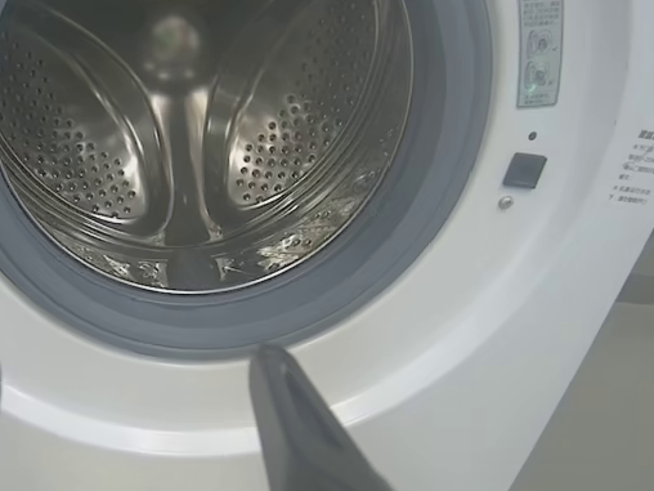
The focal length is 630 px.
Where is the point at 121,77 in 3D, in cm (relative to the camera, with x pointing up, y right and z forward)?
(17.6, -20.9, 64.4)

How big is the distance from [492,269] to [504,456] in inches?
6.49

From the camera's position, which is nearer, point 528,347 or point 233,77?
point 528,347

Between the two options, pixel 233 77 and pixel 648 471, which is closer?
pixel 233 77

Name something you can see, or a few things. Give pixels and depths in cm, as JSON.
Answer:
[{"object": "drum", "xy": [206, 88], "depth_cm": 67.0}]

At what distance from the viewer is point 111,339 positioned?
0.417 m

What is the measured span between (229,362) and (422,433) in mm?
155

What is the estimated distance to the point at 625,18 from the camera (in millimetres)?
396

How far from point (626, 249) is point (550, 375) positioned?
4.06 inches

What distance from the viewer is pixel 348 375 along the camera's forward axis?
1.603 feet

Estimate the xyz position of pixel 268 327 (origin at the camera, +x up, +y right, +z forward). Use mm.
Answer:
(-57, -40, 450)

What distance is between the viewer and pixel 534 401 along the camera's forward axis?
52.2 cm

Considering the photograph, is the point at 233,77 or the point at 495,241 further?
the point at 233,77

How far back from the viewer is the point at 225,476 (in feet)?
1.593

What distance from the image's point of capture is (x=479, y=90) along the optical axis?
407mm

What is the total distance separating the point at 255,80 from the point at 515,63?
33.4 centimetres

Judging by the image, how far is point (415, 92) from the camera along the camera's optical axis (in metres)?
0.418

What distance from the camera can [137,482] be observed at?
46.5cm
